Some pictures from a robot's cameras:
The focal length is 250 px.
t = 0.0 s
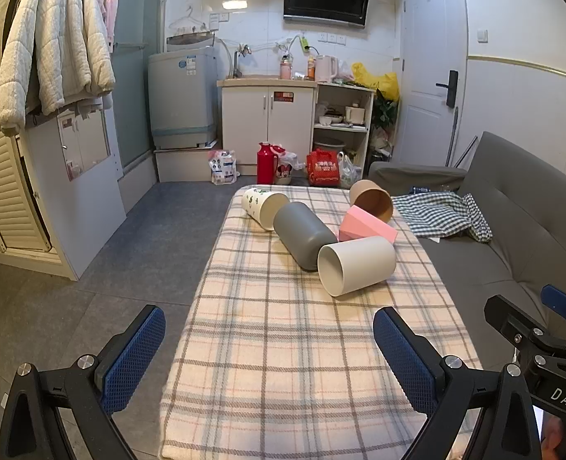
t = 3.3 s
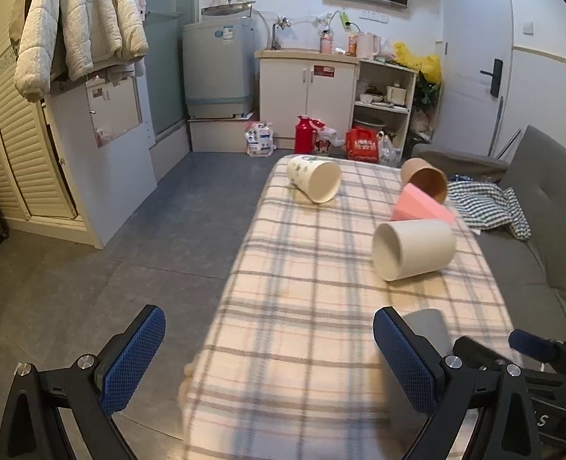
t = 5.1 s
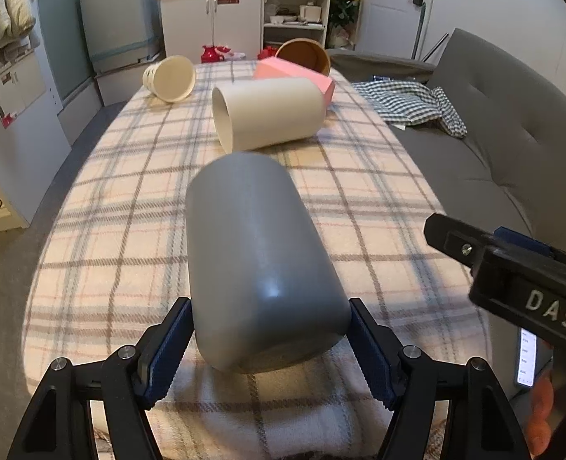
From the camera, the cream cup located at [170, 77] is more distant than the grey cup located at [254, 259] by 20.4 centimetres.
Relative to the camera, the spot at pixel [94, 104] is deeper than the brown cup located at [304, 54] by 98.2 centimetres.
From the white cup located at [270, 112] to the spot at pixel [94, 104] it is 196.5 centimetres.
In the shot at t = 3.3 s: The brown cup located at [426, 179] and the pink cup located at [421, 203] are 13.2 centimetres apart.
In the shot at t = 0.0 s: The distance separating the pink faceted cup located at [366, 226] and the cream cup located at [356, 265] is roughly 11.8 centimetres.
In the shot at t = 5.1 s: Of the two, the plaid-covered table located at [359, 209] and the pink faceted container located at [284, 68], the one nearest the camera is the plaid-covered table.
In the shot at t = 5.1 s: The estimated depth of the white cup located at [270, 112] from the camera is 20.9 centimetres.
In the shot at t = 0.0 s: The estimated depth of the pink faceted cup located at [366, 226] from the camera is 41.2 centimetres.
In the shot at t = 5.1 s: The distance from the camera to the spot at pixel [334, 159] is 25.3 centimetres.
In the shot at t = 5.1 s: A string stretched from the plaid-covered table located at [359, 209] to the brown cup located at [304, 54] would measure 30.8 centimetres.
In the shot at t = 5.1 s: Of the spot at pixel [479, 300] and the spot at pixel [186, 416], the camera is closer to the spot at pixel [479, 300].
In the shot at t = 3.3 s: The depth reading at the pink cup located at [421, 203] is 34.5 centimetres.
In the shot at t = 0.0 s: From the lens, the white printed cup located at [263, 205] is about 44.3 centimetres away.
